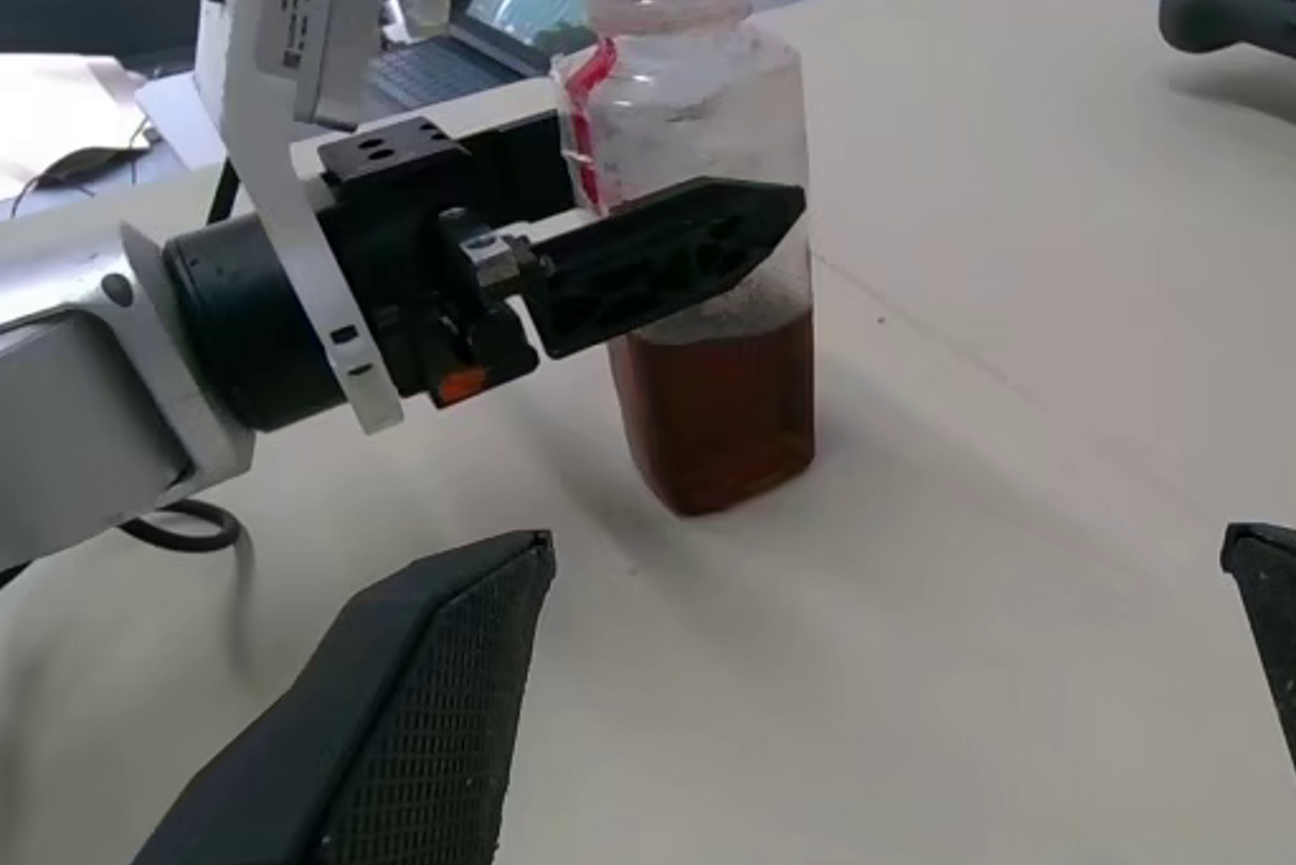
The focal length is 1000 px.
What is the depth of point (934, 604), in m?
0.28
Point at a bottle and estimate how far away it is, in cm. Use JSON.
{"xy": [683, 92], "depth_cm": 24.3}
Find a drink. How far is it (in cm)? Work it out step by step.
Position in the image: (716, 409)
Endpoints: (627, 429), (813, 406)
Apparent size = √((813 - 627)² + (429 - 406)²) = 187 px
Real size ≈ 5.9 cm
Distance = focal length · real size / apparent size = 1000 · 5.9 / 187 = 31.6 cm
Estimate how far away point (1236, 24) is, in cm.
50.7
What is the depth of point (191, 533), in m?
0.31
